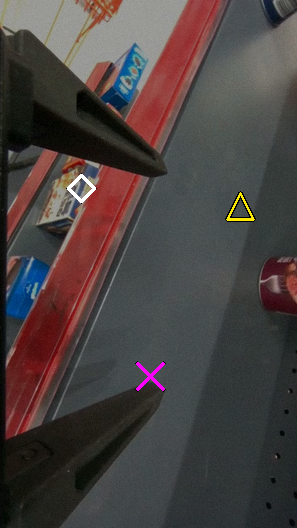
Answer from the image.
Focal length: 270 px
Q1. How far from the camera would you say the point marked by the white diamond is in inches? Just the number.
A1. 16.6

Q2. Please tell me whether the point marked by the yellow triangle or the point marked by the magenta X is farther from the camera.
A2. point marked by the yellow triangle

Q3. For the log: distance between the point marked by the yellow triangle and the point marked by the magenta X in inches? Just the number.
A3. 7.3

